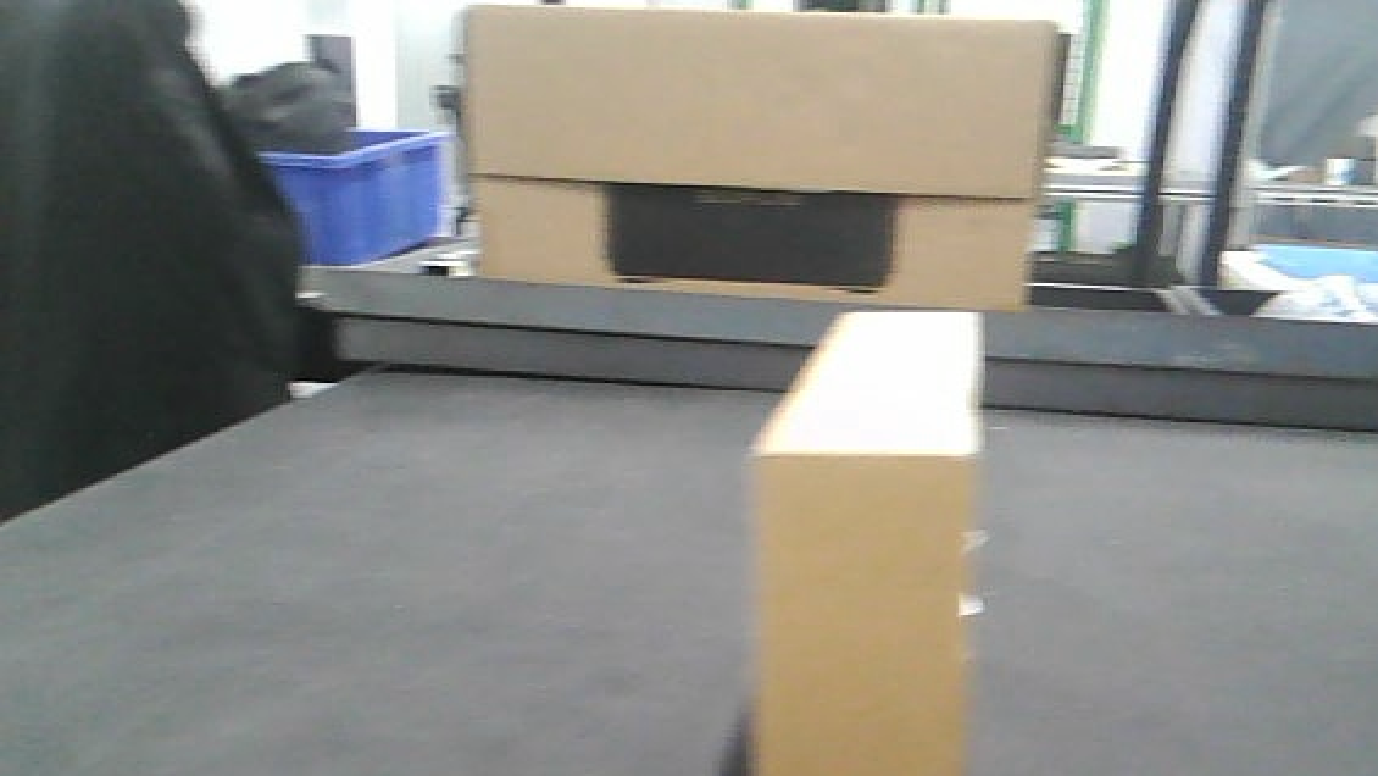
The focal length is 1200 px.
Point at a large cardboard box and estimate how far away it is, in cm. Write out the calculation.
Position in the image: (735, 152)
Edge pixels: (470, 144), (1040, 166)
Size in the image = √((1040 − 470)² + (166 − 144)²) = 570 px
True size ≈ 43.7 cm
Distance from the camera = focal length × true size / size in the image = 1200 × 43.7 / 570 = 92.0 cm
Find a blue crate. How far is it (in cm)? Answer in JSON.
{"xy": [367, 201], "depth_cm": 176.4}
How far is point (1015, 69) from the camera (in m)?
0.88
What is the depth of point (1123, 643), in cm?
54.5
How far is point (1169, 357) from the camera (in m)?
0.90
